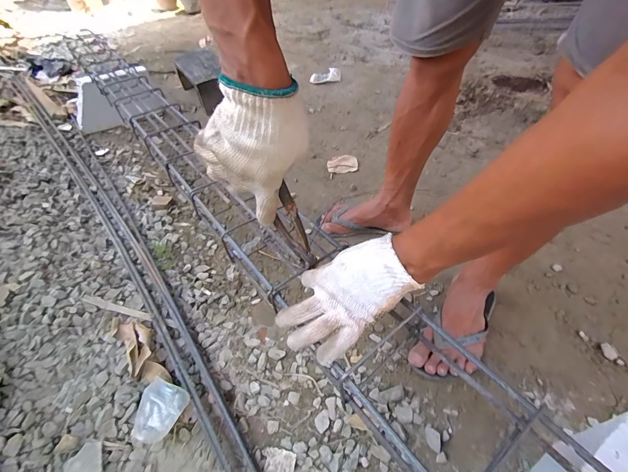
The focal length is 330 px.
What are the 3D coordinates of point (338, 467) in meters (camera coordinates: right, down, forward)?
(0.038, 0.364, 0.523)

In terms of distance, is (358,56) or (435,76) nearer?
(435,76)

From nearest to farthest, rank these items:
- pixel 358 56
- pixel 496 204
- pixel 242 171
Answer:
1. pixel 496 204
2. pixel 242 171
3. pixel 358 56

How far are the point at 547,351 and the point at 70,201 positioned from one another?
1191 millimetres

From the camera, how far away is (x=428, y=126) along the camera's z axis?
0.648 m

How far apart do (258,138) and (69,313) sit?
0.580 m

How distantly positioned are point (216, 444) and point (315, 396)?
0.181 m

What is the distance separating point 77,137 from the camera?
1310 mm

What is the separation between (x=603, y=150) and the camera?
18.1 centimetres

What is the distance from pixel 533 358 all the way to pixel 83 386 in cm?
81.9

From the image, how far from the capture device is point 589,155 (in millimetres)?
187

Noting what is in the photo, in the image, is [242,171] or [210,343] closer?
[242,171]

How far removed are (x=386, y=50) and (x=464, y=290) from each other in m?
1.664

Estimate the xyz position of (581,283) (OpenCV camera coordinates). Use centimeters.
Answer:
(59.1, 10.5, 71.7)

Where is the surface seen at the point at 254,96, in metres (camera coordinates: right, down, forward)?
(-0.055, -0.131, 0.309)

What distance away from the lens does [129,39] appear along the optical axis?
90.84 inches

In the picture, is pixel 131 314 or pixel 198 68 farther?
pixel 198 68

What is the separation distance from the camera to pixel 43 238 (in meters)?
0.764

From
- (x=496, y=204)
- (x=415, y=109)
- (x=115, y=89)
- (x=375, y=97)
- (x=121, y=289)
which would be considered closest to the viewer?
(x=496, y=204)

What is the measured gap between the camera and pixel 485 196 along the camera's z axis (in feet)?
0.849

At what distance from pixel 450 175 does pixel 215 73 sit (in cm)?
107.9

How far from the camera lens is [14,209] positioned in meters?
0.810

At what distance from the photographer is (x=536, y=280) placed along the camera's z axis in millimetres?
730
